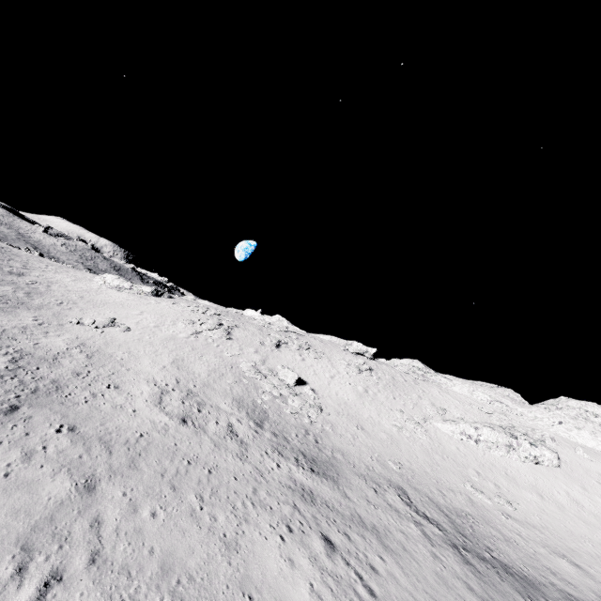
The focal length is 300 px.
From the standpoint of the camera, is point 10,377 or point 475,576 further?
point 10,377

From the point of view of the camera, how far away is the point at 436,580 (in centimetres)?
1342

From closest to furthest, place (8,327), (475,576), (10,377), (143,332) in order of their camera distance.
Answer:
(475,576)
(10,377)
(8,327)
(143,332)

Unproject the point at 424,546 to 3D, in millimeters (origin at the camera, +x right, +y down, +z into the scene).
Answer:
(6586, 12998, 15906)

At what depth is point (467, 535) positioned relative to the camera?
61.4 feet

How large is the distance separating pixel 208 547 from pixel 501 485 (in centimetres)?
2802

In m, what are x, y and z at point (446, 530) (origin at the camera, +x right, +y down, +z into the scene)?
(8.97, 14.11, 18.47)

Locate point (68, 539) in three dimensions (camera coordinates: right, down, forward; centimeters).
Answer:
(-732, 753, 947)

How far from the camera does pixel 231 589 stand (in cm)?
973

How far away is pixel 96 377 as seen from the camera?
21531mm

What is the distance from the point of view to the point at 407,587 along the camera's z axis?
40.6 feet

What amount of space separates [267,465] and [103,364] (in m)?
16.0

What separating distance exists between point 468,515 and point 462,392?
29.9 m

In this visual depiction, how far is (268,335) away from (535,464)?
34620 mm

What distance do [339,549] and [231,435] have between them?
31.8 ft

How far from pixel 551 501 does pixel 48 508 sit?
36085mm

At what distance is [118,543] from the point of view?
9.95m

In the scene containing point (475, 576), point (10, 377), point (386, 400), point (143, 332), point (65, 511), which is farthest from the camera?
point (386, 400)

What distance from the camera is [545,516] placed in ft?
80.0

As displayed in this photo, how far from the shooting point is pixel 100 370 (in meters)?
23.0

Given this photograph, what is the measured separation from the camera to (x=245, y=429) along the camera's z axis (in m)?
21.8

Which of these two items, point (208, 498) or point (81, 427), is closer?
point (208, 498)

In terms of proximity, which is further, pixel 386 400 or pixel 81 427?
pixel 386 400
